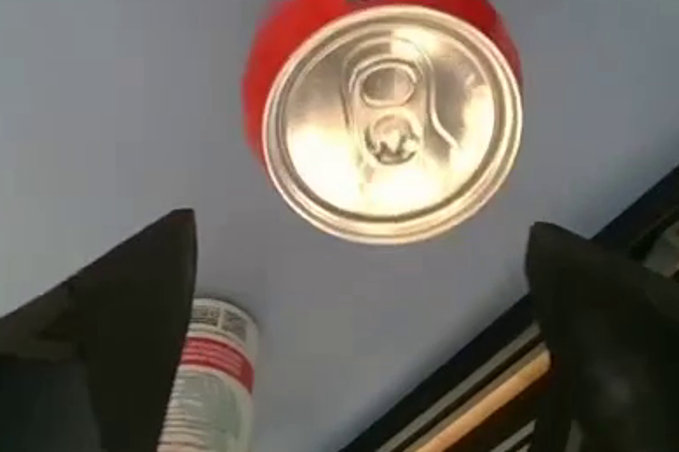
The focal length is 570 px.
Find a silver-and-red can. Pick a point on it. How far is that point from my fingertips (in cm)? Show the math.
Where the fingertips would meet: pixel (372, 247), depth ≈ 10.9 cm
Silver-and-red can: pixel (383, 86), depth ≈ 11.2 cm
Ahead = object depth − fingertip depth = 11.2 − 10.9 = 0.3 cm
Right of the fingertips ≈ 0.2 cm
Down from the fingertips ≈ -3.1 cm
Distance = √(ahead² + right² + down²) = √(0.3² + 0.2² + (-3.1)²) = 3.1 cm
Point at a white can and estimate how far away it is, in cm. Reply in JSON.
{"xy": [208, 424], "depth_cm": 24.3}
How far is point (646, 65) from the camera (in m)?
0.244
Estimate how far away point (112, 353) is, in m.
0.070
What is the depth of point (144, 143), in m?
0.251
